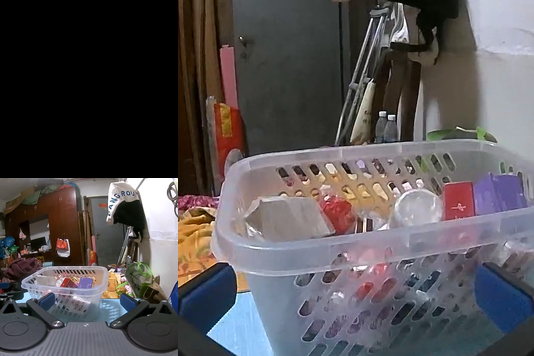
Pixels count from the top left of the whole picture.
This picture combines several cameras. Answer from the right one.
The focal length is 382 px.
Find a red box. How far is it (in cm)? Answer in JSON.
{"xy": [458, 200], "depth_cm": 27.6}
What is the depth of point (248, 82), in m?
2.462
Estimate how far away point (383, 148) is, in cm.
39.6
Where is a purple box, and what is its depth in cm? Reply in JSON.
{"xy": [499, 190], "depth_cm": 30.2}
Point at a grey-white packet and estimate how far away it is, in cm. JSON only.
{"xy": [289, 218], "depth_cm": 29.3}
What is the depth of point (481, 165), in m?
0.416
